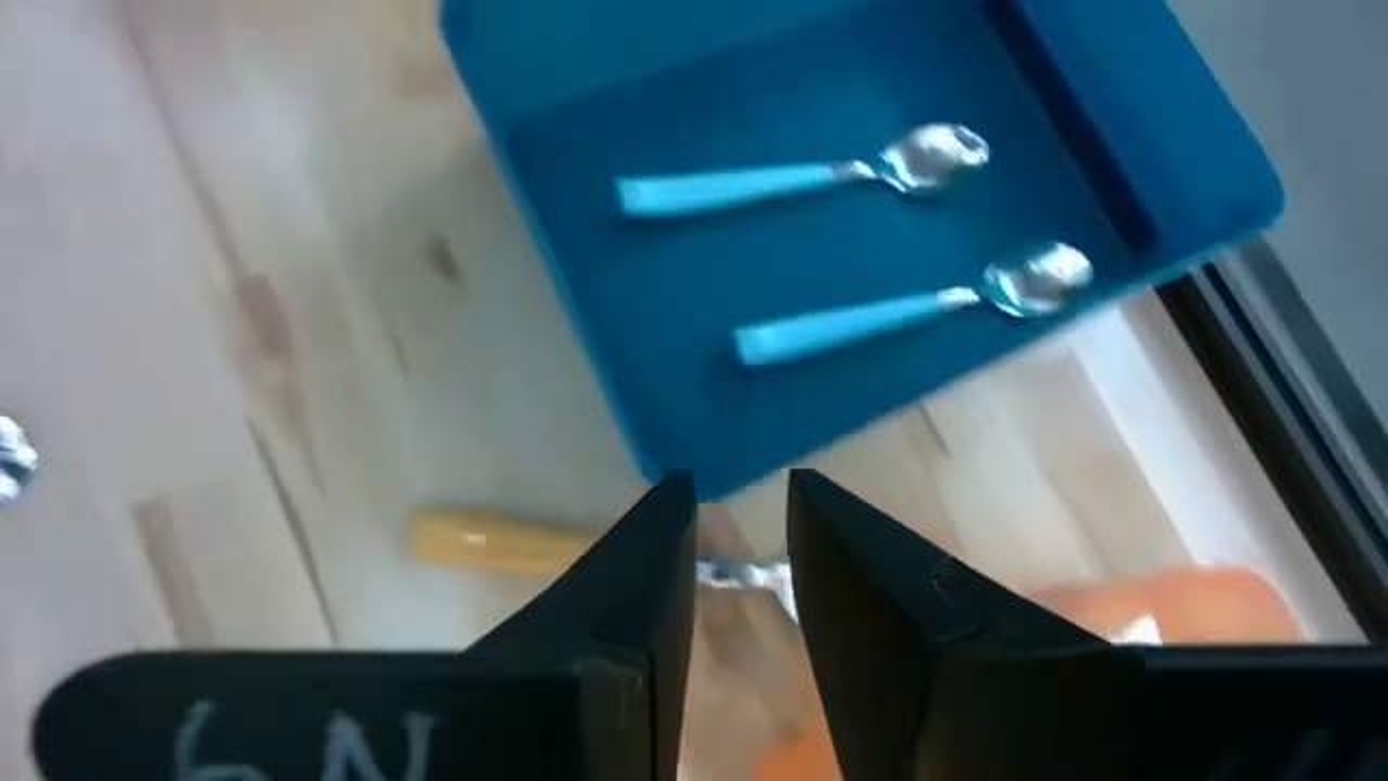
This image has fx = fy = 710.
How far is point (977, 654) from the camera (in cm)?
5.7
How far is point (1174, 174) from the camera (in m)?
0.28
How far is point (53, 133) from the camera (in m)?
0.26
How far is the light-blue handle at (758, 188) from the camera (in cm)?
29.4
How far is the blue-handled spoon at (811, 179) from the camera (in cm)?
29.7
